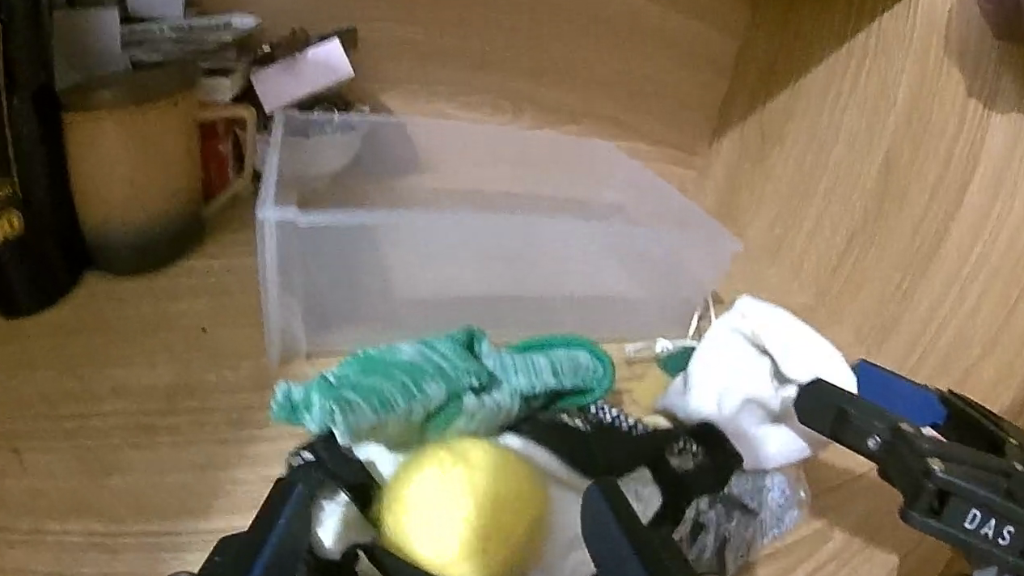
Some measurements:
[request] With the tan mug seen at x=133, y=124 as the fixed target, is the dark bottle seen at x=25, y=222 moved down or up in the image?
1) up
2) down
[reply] 1
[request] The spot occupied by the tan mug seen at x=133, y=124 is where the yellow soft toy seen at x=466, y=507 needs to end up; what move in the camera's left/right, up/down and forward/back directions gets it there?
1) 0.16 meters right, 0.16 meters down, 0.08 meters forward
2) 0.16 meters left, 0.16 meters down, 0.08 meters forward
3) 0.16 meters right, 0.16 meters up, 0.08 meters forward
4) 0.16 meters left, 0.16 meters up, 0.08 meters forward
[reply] 4
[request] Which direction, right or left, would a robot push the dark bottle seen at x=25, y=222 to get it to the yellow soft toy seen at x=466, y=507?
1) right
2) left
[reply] 1
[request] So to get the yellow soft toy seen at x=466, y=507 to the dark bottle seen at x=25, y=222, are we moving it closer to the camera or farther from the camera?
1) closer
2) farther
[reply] 2
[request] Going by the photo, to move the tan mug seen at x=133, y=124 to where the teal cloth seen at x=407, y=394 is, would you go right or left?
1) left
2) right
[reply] 2
